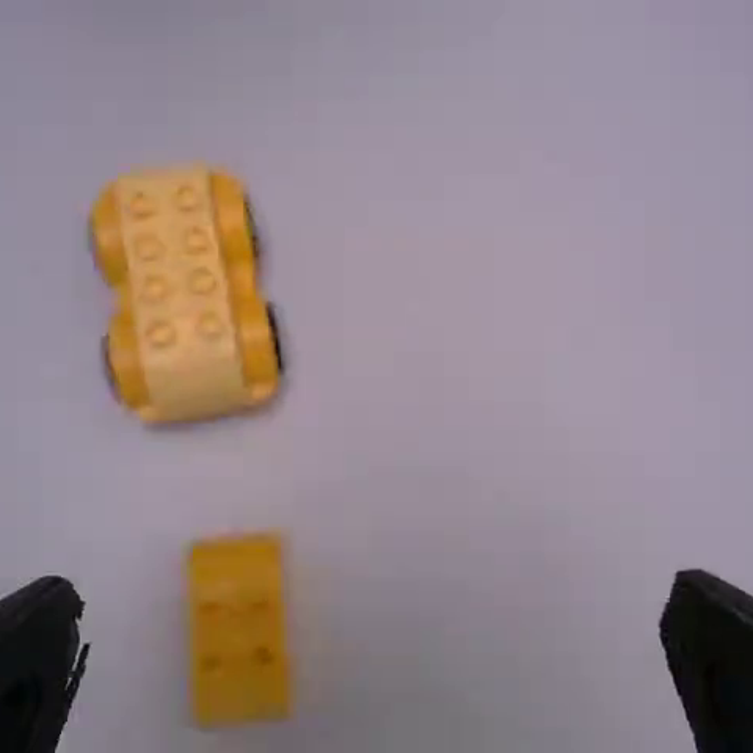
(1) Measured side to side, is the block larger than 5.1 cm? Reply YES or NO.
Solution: NO
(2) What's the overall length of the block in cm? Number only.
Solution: 6.2
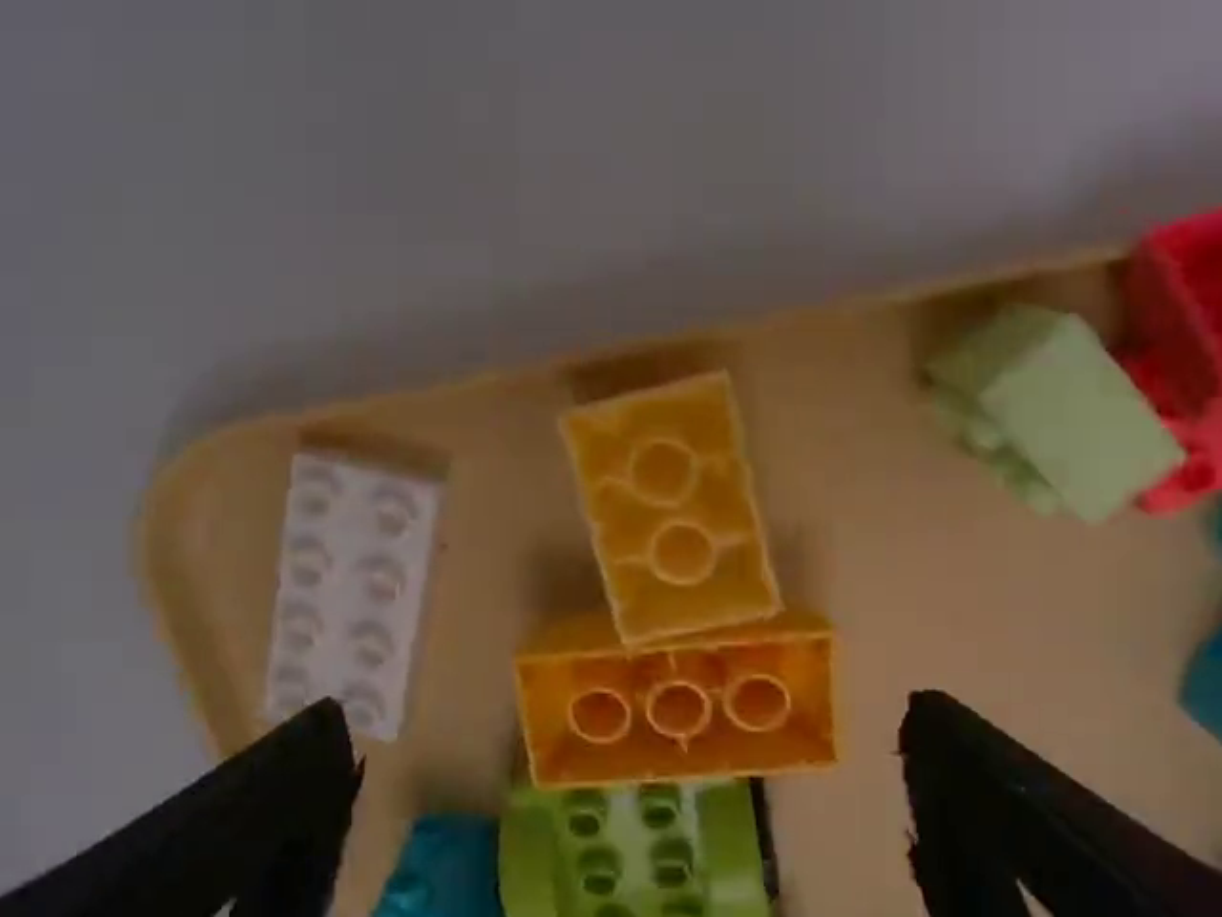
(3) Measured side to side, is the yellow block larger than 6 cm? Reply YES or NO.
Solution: NO
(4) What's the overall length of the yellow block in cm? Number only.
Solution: 4.7
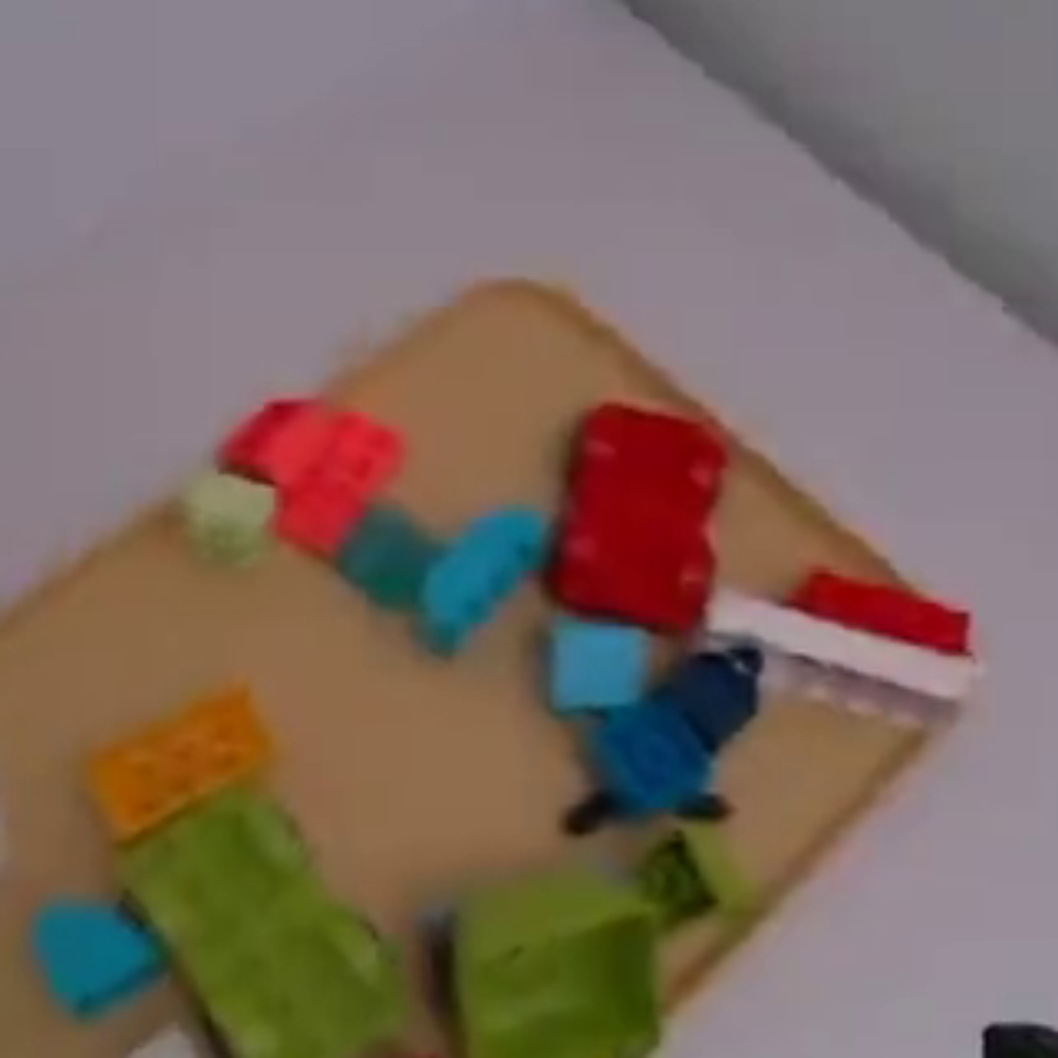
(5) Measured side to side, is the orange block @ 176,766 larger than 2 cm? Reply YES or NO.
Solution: YES
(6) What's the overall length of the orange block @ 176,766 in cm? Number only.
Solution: 6.3
